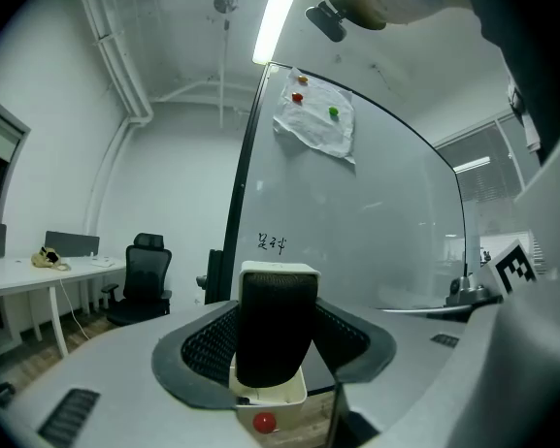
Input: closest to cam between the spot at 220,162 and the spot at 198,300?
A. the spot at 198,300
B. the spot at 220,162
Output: A
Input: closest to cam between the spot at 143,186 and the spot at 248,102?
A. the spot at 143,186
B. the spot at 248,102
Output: A
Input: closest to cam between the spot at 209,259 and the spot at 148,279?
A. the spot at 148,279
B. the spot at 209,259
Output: B
